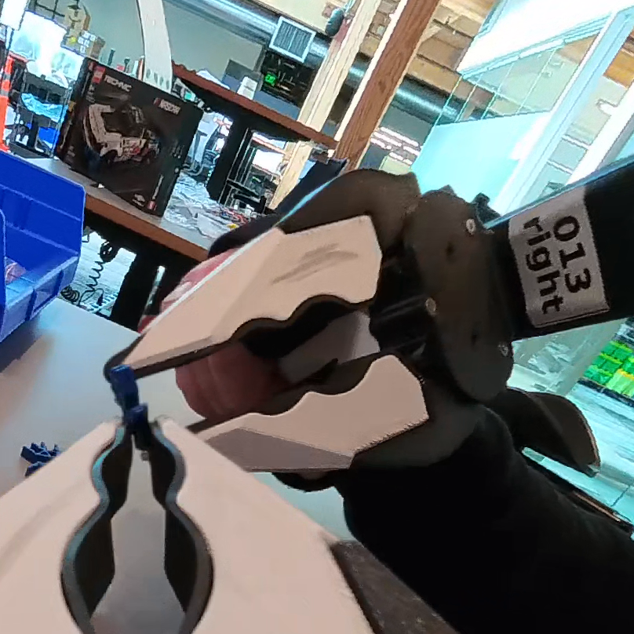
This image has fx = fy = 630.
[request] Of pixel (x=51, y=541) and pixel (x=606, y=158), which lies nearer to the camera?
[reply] Pixel (x=51, y=541)
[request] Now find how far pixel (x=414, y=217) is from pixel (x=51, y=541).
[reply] ~17.2 centimeters
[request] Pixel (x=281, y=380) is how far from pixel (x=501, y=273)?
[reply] ~8.5 centimeters
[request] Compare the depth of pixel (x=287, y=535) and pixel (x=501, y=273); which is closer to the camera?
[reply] Pixel (x=287, y=535)
